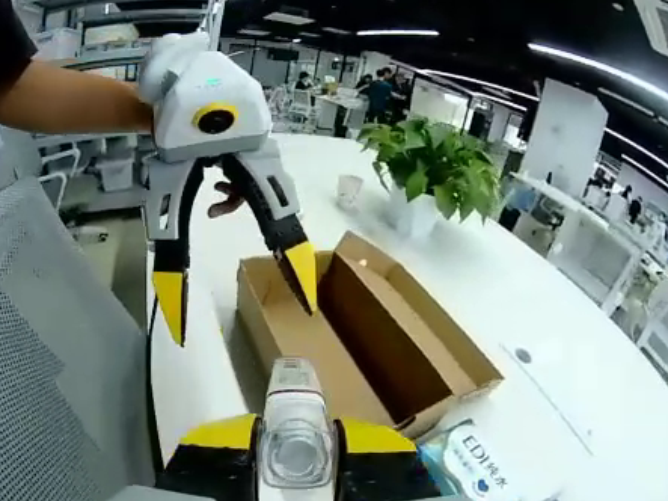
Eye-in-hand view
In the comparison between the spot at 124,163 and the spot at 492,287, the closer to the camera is the spot at 492,287.
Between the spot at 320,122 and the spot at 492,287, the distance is 570 cm.
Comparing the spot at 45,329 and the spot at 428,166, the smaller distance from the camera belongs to the spot at 45,329.
